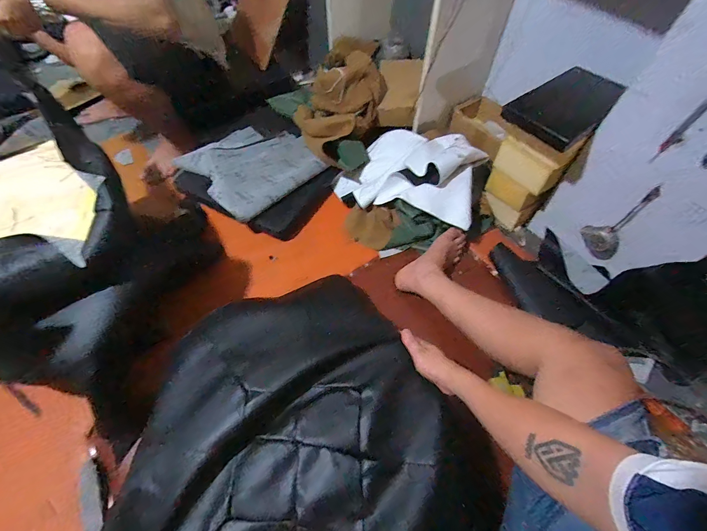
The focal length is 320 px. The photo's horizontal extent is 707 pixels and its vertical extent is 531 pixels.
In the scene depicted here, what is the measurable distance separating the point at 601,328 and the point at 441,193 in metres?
0.50

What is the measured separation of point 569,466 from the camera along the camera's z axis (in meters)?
0.35

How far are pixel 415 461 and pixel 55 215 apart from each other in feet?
2.40

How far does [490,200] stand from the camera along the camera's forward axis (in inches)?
36.64

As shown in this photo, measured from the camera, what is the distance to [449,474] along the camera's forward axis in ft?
1.60

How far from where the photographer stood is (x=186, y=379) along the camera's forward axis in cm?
55.7

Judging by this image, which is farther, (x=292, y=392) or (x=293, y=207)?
(x=293, y=207)

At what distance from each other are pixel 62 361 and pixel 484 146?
1182 millimetres

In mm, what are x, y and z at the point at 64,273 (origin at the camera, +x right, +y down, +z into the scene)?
(-511, 15, 567)

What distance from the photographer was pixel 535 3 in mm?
851

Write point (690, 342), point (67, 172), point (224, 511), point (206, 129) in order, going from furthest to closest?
point (206, 129)
point (690, 342)
point (67, 172)
point (224, 511)

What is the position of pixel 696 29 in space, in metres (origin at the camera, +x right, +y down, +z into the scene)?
(0.561, -0.386, 0.525)

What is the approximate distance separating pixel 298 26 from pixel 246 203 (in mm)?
737

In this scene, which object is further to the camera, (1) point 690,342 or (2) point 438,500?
(1) point 690,342

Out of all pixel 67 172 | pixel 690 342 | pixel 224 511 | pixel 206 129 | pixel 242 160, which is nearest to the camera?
pixel 224 511

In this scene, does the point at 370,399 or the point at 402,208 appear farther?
the point at 402,208

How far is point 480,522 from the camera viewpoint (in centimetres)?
45.4

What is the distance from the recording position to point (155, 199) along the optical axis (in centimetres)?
105.5

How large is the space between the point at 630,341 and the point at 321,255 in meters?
0.77

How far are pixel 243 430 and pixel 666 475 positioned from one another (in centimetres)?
50.5

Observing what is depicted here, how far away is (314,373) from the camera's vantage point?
568mm

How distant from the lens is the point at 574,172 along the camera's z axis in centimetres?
78.1

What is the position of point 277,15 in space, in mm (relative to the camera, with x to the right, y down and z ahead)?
(-269, -880, 1134)
